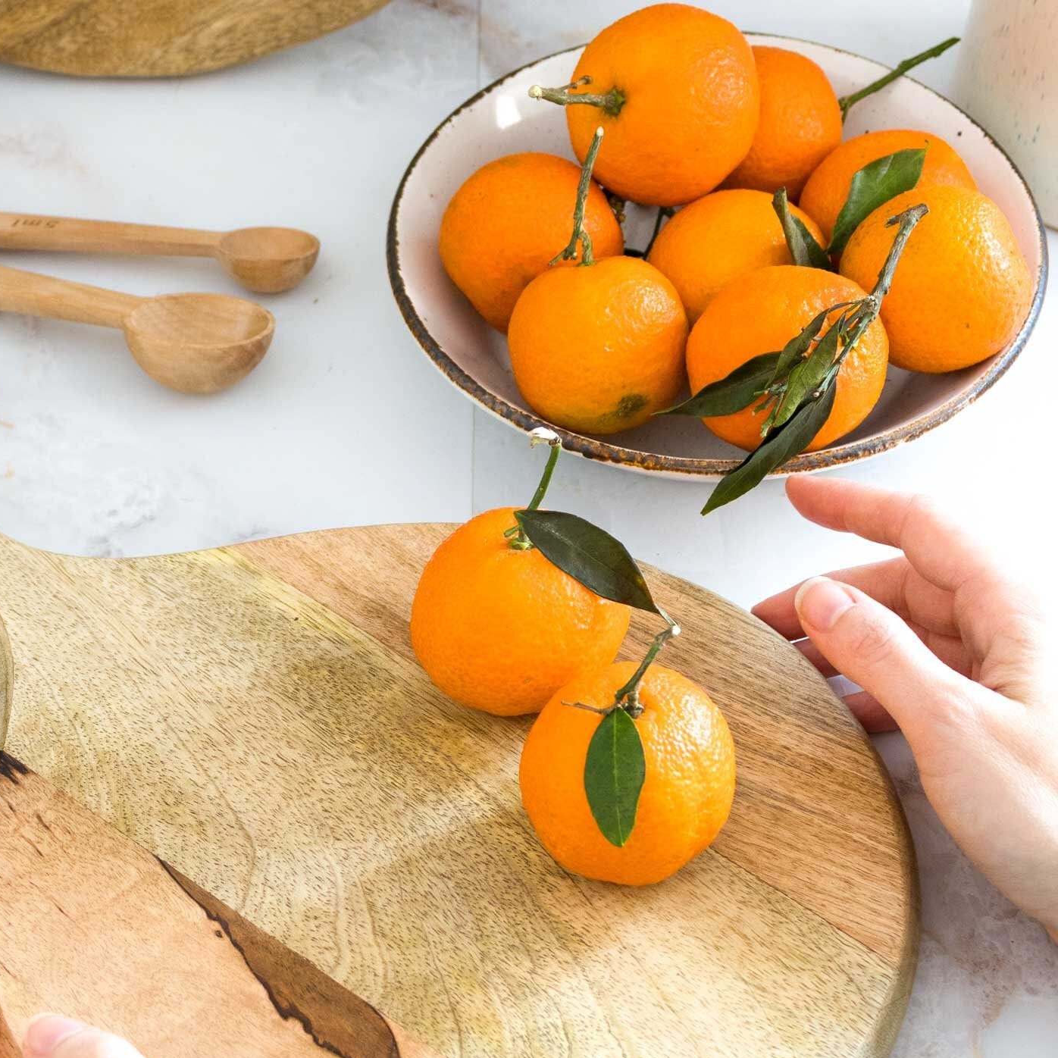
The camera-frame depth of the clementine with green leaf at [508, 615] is 23 inches.
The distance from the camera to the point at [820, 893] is 23 inches.
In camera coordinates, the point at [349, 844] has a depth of 24 inches.
